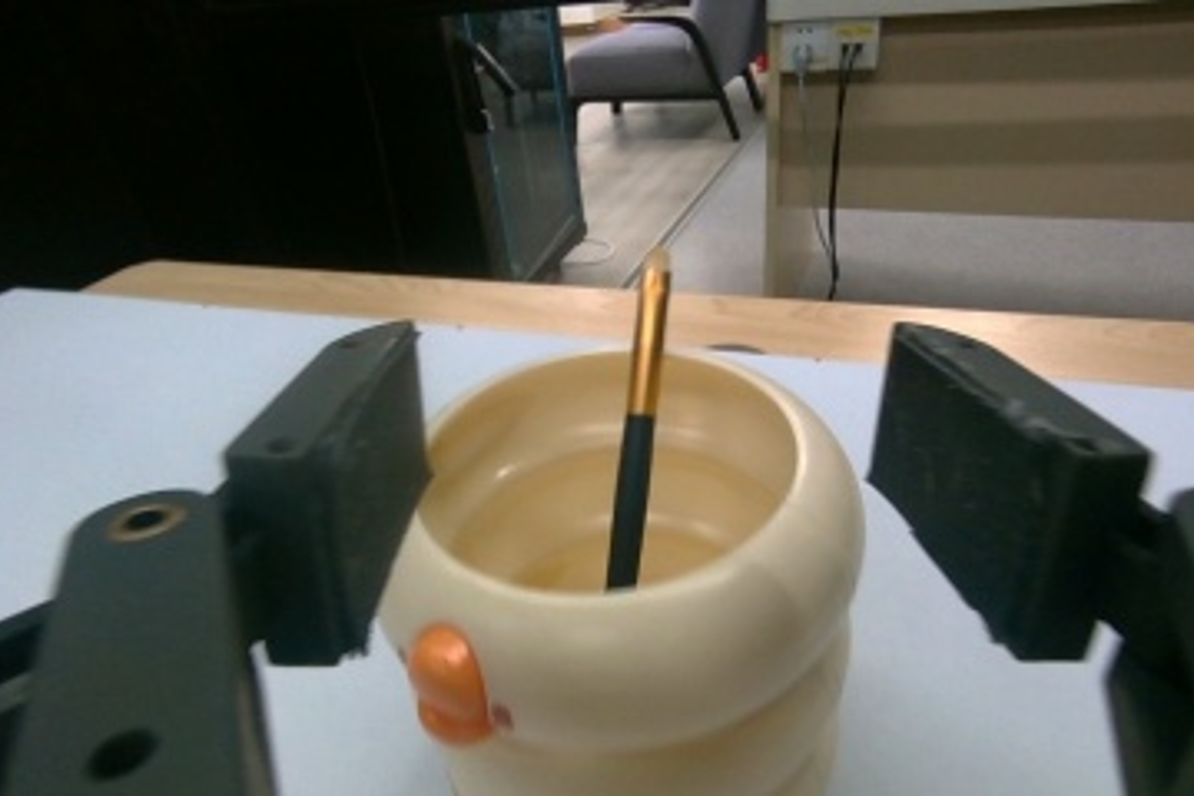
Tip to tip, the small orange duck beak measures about 21 mm.
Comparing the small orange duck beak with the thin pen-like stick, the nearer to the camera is the small orange duck beak.
